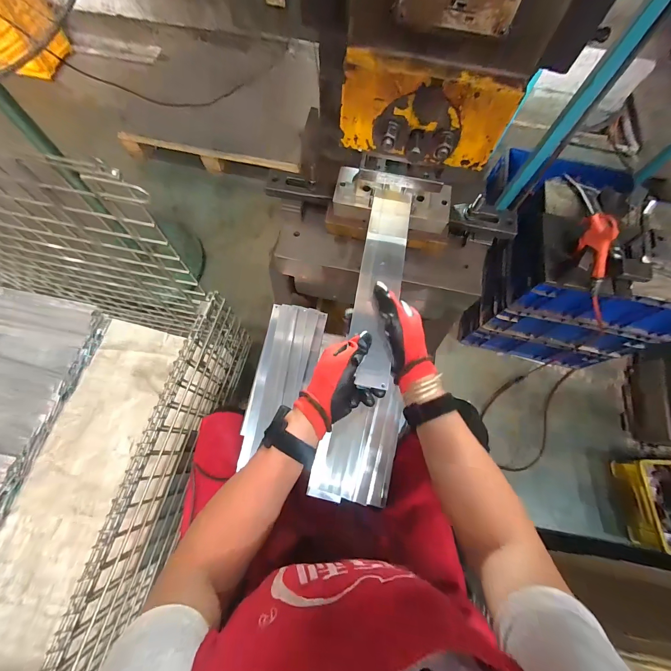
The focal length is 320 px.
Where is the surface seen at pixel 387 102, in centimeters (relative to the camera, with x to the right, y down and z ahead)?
(5.1, -23.0, 31.7)

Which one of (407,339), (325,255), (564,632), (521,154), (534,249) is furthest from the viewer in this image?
(521,154)

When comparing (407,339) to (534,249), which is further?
(534,249)

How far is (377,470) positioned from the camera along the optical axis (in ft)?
1.79

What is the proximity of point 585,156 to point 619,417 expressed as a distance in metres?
1.19

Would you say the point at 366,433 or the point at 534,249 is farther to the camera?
the point at 534,249

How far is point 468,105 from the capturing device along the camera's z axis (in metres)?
0.31

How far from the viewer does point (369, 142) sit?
14.24 inches

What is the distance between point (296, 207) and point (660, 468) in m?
1.35

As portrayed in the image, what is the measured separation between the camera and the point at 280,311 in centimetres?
66.4

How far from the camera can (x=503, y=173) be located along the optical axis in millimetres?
1128

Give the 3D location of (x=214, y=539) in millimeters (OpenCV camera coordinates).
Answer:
(-118, 199, 313)

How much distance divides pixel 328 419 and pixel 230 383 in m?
0.66

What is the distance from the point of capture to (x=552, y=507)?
101.3 cm

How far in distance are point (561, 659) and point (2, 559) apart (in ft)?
3.99

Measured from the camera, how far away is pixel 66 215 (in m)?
0.53

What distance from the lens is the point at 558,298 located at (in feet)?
2.80

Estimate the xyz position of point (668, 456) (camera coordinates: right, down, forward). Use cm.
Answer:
(105.4, 38.3, 101.5)

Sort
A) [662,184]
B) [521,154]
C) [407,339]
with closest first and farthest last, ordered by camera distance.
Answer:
[407,339], [521,154], [662,184]

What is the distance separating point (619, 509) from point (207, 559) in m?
1.32

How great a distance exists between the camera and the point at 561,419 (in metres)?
1.13

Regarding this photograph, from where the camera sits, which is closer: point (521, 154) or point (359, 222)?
point (359, 222)

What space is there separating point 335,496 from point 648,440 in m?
1.21
